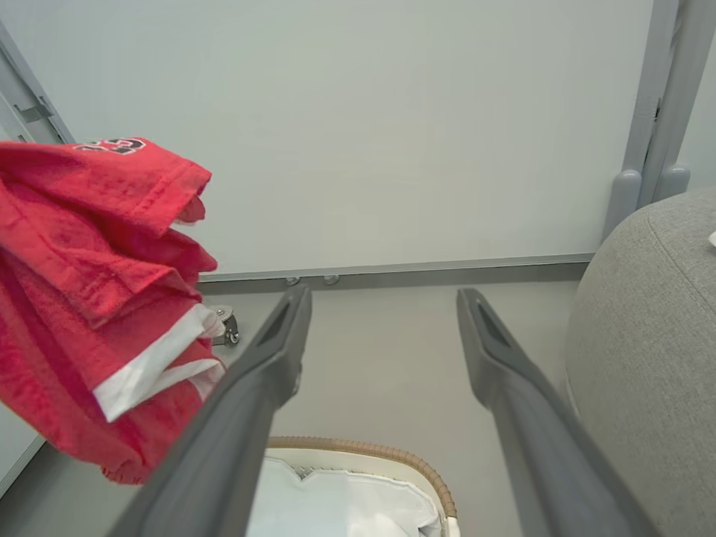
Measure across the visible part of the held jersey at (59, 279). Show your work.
Physical size ~ 15.4 cm
Opposite edges: (55, 145), (65, 453)
Size in pixels = sqrt((65 - 55)**2 + (453 - 145)**2) = 308 px
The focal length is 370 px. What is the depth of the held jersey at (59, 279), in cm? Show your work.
Depth = focal length * physical size / size in pixels = 370 * 15.4 / 308 = 18.5 cm
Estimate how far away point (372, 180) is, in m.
0.651
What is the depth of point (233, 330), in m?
0.794
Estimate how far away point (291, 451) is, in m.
0.432
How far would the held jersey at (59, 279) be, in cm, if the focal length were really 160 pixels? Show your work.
Depth = focal length * physical size / size in pixels = 160 * 15.4 / 308 = 8.0 cm
